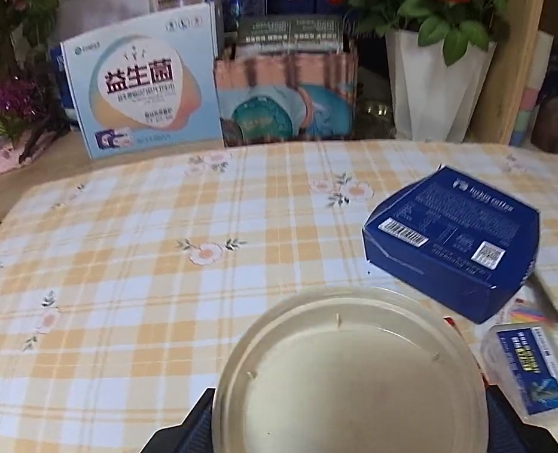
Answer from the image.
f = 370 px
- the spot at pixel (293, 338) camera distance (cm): 11.4
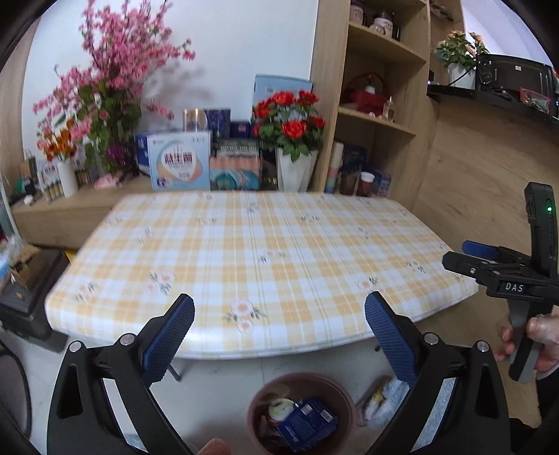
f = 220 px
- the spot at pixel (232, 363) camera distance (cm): 69.7
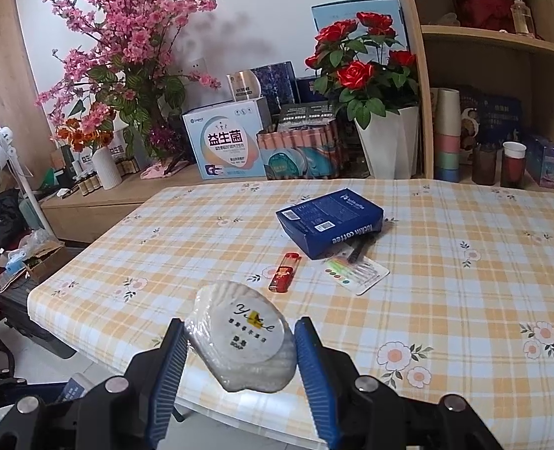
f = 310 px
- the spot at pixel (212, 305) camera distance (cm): 11.5
